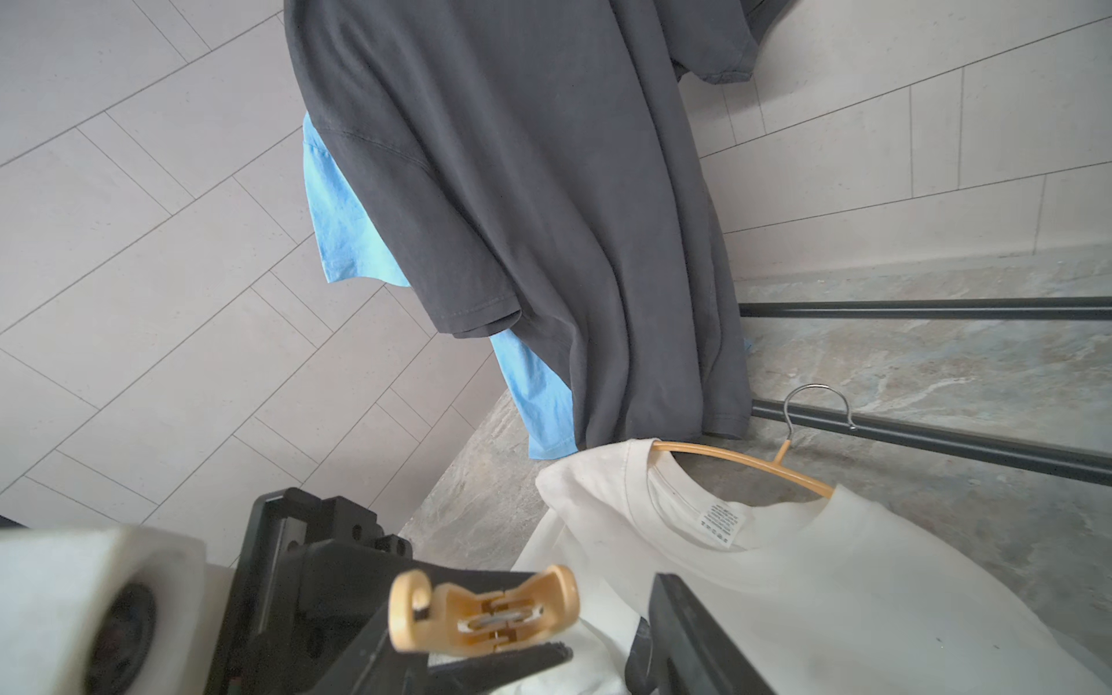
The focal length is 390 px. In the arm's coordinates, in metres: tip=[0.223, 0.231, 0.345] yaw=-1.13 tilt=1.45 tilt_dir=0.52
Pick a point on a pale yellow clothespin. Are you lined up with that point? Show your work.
Pale yellow clothespin: at (481, 614)
Where the gripper would land if it went straight down: below the image
Gap right in the image ~ -0.006 m
Gap up in the image ~ -0.010 m (measured in the arm's xy plane; from this camera angle, the point appears above the landing spot)
Image right, in the arm's axes = (cos(yaw), sin(yaw)) = (cos(-1.13), sin(-1.13)) = (0.427, -0.904)
Image up, in the arm's axes = (-sin(yaw), cos(yaw)) = (0.904, 0.427)
Move = gap right * image right + gap up * image up = -0.006 * (0.427, -0.904) + (-0.010) * (0.904, 0.427) = (-0.012, 0.001) m
New position = tip + move = (0.223, 0.231) + (-0.012, 0.001) = (0.211, 0.232) m
Distance to move = sqrt((-0.012)**2 + 0.001**2) = 0.012 m
Lined up (within 0.02 m)? 0.012 < 0.02, so yes
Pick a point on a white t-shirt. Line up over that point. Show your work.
White t-shirt: at (843, 572)
Where the gripper would land if it went straight down: below the image
Gap right in the image ~ 0.085 m
Gap up in the image ~ 0.086 m
Image right, in the arm's axes = (cos(yaw), sin(yaw)) = (cos(-1.13), sin(-1.13)) = (0.427, -0.904)
Image up, in the arm's axes = (-sin(yaw), cos(yaw)) = (0.904, 0.427)
Move = gap right * image right + gap up * image up = 0.085 * (0.427, -0.904) + 0.086 * (0.904, 0.427) = (0.114, -0.040) m
New position = tip + move = (0.223, 0.231) + (0.114, -0.040) = (0.337, 0.191) m
Distance to move = sqrt(0.114**2 + (-0.040)**2) = 0.121 m
Lined up already (within 0.02 m)? 0.121 >= 0.02, so no
